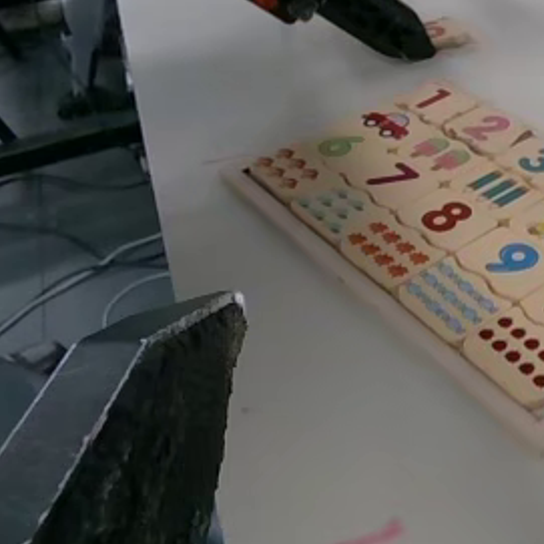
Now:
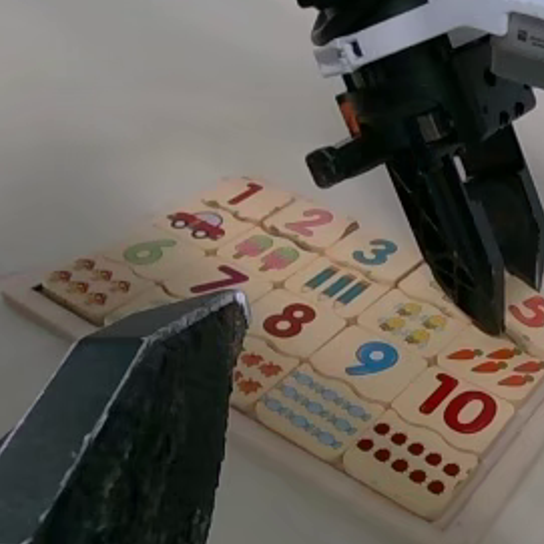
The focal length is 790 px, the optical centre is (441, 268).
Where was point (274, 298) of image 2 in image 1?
[437, 195]
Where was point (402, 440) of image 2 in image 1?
[521, 335]
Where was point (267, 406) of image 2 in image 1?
[408, 290]
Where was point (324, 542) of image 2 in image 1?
[431, 412]
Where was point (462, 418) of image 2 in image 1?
out of view
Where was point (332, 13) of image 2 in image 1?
moved
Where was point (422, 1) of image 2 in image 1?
moved
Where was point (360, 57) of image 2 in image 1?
moved
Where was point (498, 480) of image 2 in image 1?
out of view
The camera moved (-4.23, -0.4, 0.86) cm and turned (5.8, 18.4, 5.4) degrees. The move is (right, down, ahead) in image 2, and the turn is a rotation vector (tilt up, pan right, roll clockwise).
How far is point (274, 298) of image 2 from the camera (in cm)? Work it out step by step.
In image 1: (437, 195)
Lens distortion: small
With the camera's turn undone = (437, 195) rotated by (-5.8, -18.4, -5.4) degrees = (171, 287)
Disparity in x = 171 − 274 = -103 px
Pixels from centre = 171 − 441 = -270 px
Depth = (focal length × move right − pixels from centre × move ahead) ÷ disparity = (790 × (-4.23) − (-270) × 0.86) ÷ (-103) = (-3341.7 − (-232.2)) ÷ (-103) = -3109.5 ÷ (-103) = 30.2 cm
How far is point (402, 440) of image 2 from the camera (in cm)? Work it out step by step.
In image 1: (521, 335)
Lens distortion: small
With the camera's turn undone = (521, 335) rotated by (-5.8, -18.4, -5.4) degrees = (274, 423)
Disparity in x = 274 − 402 = -128 px
Pixels from centre = 274 − 441 = -167 px
Depth = (focal length × move right − pixels from centre × move ahead) ÷ disparity = (790 × (-4.23) − (-167) × 0.86) ÷ (-128) = (-3341.7 − (-143.62)) ÷ (-128) = -3198.08 ÷ (-128) = 25.0 cm
